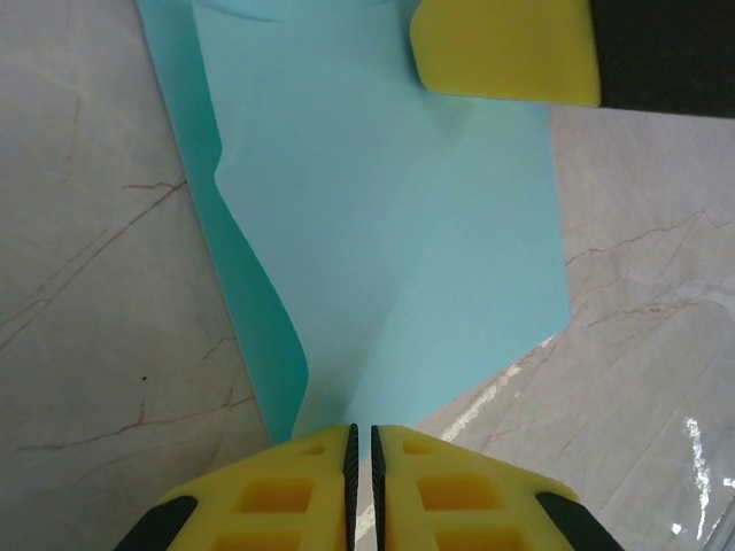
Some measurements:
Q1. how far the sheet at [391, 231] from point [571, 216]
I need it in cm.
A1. 6.5 centimetres.

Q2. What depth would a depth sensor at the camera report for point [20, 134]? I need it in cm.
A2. 6.2 centimetres.

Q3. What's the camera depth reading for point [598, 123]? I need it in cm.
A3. 13.3 centimetres.

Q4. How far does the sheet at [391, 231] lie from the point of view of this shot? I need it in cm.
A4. 9.7 centimetres.

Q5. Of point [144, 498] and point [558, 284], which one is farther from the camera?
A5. Point [558, 284].

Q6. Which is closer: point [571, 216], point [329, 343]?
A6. Point [329, 343].

